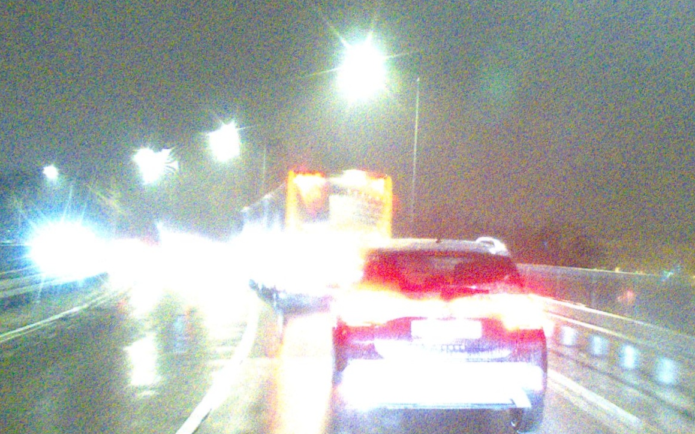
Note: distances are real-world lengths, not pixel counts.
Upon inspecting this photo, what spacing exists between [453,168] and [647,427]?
2.92m

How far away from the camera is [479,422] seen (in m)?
6.78

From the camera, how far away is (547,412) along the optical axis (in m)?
6.84

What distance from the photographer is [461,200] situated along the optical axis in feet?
22.7

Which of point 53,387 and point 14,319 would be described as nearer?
point 53,387

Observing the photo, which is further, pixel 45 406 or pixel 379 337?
pixel 45 406

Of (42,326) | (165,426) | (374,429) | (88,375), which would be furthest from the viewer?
(42,326)

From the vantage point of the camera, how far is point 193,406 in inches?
366

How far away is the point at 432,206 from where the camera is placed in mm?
6991

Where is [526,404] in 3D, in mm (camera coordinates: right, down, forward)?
(1279, 1281, 6811)

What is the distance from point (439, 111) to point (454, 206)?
2.18 ft

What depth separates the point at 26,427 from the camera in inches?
330

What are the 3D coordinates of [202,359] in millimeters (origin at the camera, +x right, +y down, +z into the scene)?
(-1929, 1816, 13108)

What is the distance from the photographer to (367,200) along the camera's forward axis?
22153 millimetres

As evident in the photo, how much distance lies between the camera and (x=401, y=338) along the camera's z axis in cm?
686

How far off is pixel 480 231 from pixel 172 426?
10.4 ft

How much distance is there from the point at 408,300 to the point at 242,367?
5.95 meters

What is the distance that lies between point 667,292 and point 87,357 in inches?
395

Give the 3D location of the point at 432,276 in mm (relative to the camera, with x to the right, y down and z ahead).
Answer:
(607, 401, 6866)

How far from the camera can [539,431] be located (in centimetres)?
686

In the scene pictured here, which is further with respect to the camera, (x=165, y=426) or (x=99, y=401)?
(x=99, y=401)

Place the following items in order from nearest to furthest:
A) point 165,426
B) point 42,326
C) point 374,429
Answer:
point 374,429 → point 165,426 → point 42,326

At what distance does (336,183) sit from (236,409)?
1326 cm
